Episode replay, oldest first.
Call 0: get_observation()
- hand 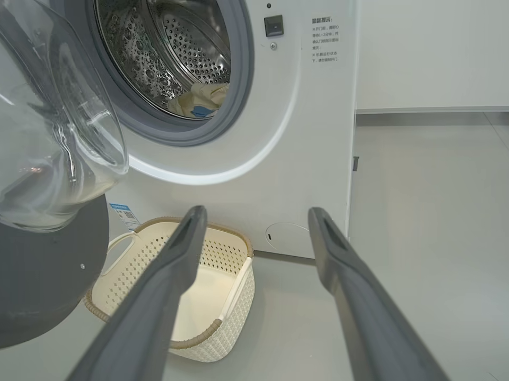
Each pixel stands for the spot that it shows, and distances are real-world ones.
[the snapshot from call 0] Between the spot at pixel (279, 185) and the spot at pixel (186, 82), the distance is 40.5 cm.
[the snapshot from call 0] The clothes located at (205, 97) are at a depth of 57.0 cm.
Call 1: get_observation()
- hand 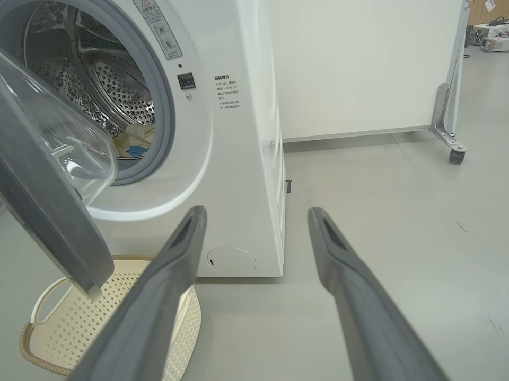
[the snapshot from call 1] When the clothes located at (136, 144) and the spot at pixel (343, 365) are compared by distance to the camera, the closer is the spot at pixel (343, 365).
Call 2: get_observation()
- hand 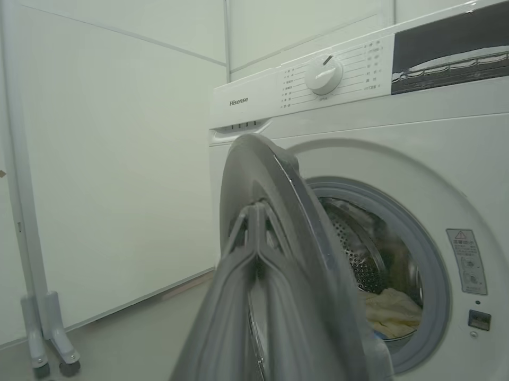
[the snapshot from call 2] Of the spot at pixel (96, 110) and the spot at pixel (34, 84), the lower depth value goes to the spot at pixel (34, 84).
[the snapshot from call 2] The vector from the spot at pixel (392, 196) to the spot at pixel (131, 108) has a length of 93.4 cm.
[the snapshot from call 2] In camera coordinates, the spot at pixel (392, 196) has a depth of 33.0 cm.
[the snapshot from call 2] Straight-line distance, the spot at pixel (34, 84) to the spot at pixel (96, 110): 18.1 cm.
